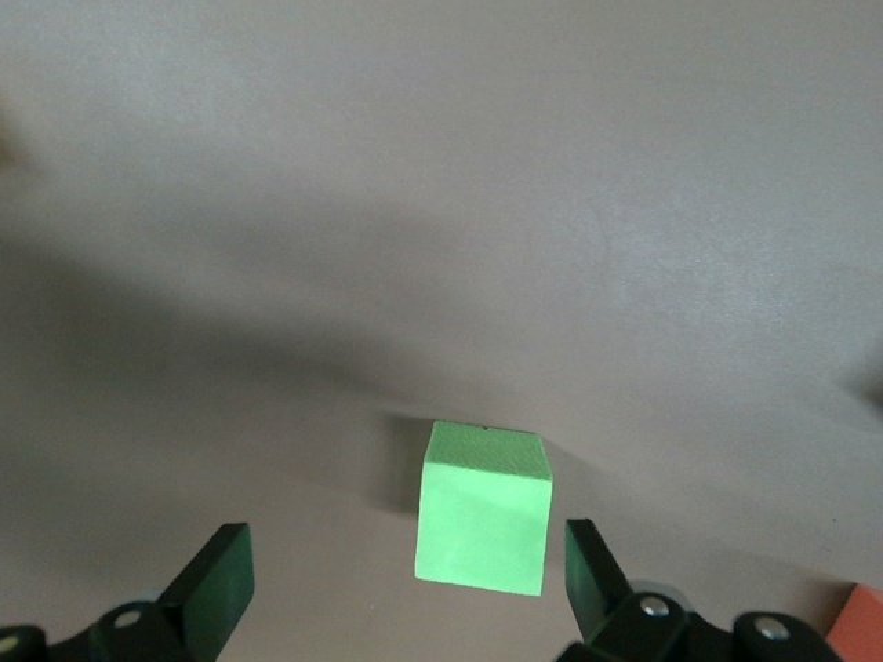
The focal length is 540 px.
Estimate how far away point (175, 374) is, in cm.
30.6
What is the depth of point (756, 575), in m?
0.301
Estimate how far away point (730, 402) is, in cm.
28.5
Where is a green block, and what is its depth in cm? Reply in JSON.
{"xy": [486, 490], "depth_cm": 24.3}
